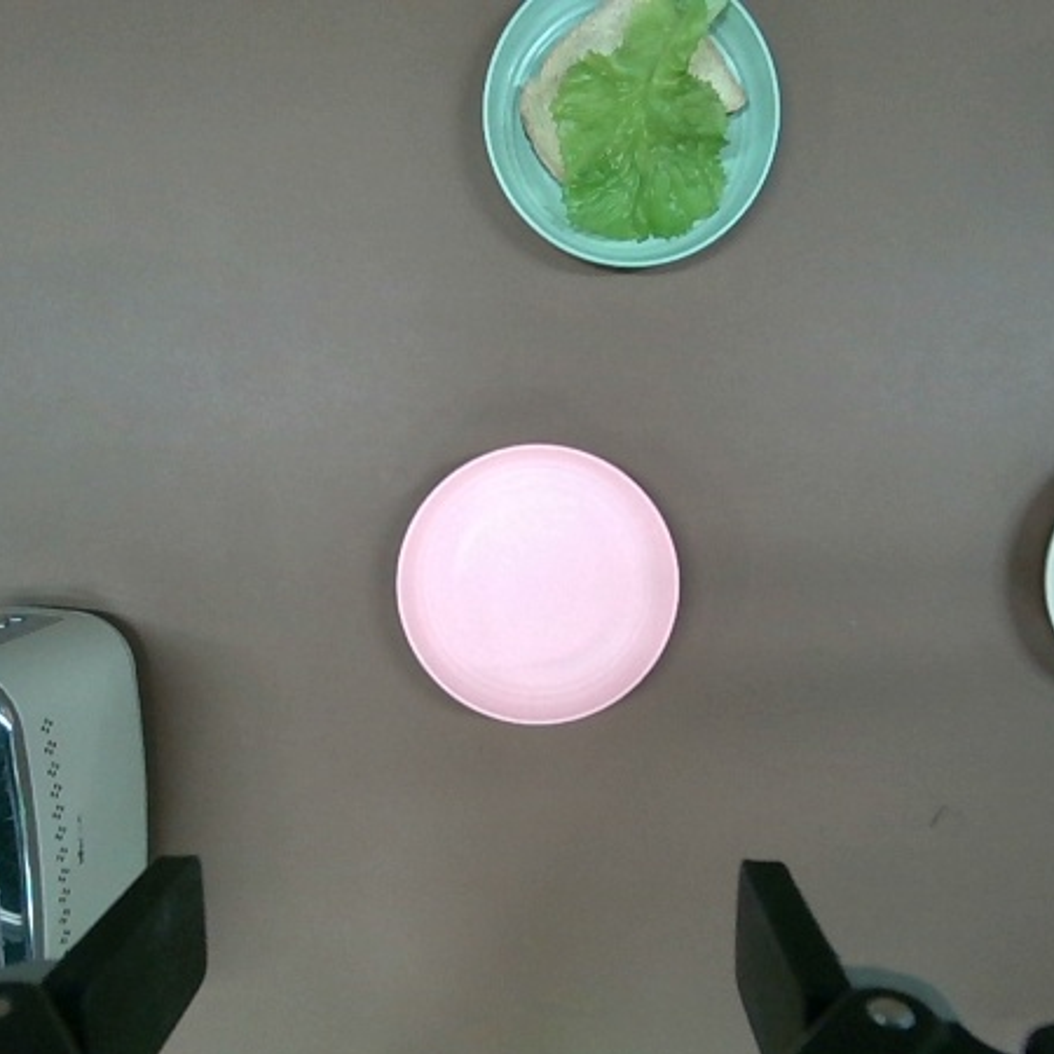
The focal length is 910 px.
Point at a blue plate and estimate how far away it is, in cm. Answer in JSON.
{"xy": [745, 127], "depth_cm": 61.2}
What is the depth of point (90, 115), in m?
0.615
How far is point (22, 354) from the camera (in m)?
0.636
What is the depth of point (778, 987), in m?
0.124
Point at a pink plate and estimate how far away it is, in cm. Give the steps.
Pixel: (537, 584)
Endpoints: (397, 584), (678, 584)
Size in pixels = 678 - 397 = 281 px
Actual size ≈ 20.0 cm
Depth = focal length · actual size / size in pixels = 910 · 20.0 / 281 = 64.8 cm
